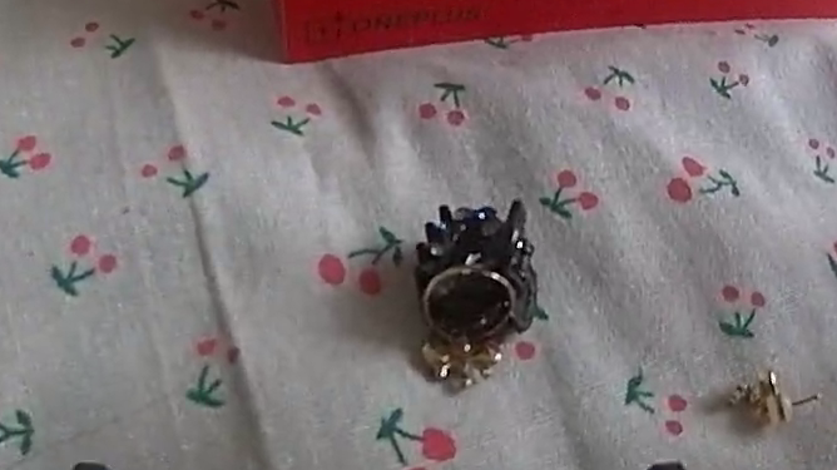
Operator: In image coordinates where y increases downward, which object has the bigger y value: the black charm at pixel (x=471, y=265) or the small gold earring at pixel (x=764, y=400)?
a) the black charm b) the small gold earring
Robot: b
Operator: If the arm picks up the black charm at pixel (x=471, y=265) and sets it down on the small gold earring at pixel (x=764, y=400), is its sideways motion in the image leftward?
a) yes b) no
Robot: b
Operator: To touch the black charm at pixel (x=471, y=265) and then the small gold earring at pixel (x=764, y=400), should the gripper travel to the left or right?
a) right b) left
Robot: a
